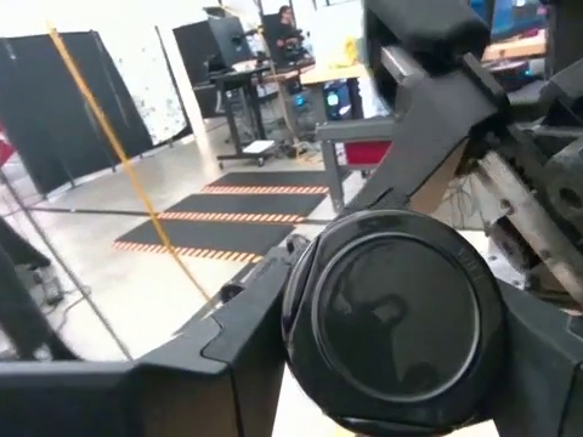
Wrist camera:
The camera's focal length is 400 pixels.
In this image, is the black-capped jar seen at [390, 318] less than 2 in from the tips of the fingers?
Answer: yep
